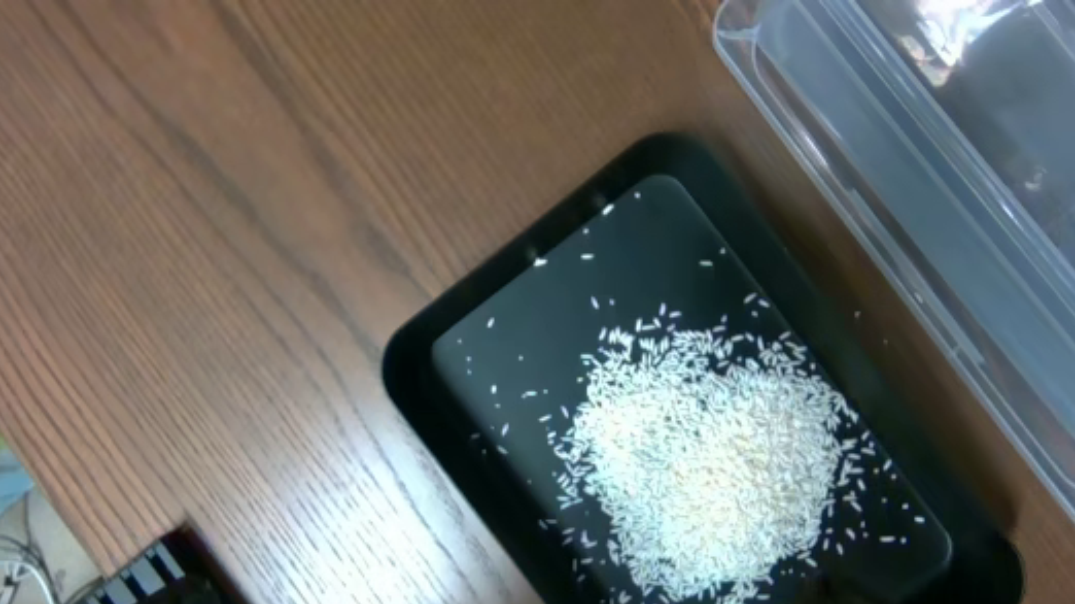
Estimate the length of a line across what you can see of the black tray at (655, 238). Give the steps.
Physical span ≈ 20.5 cm
Edges: (540, 592), (861, 350)
Span in pixels = sqrt((861 - 540)^2 + (592 - 350)^2) = 402 px
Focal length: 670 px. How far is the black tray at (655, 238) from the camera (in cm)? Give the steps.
Depth = focal length * physical span / span in pixels = 670 * 20.5 / 402 = 34.2 cm
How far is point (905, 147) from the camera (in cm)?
32.4
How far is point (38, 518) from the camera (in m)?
1.223
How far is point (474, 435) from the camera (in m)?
0.360
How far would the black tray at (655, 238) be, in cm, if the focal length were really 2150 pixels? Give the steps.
Depth = focal length * physical span / span in pixels = 2150 * 20.5 / 402 = 109.6 cm
